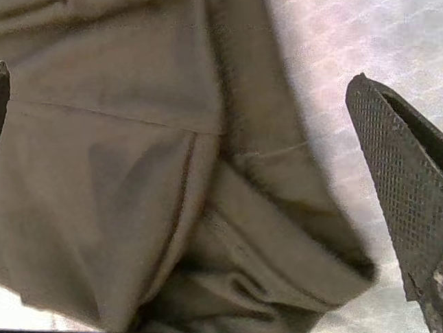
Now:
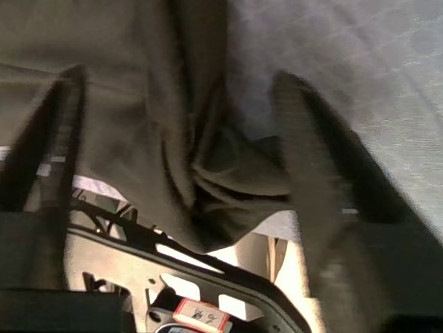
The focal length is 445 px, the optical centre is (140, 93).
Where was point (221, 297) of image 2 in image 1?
out of view
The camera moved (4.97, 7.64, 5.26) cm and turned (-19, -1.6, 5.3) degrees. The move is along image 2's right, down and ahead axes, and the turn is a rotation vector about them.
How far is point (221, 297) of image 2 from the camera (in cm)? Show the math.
In image 1: out of view, so can't triangulate
Estimated depth ≈ 32.1 cm
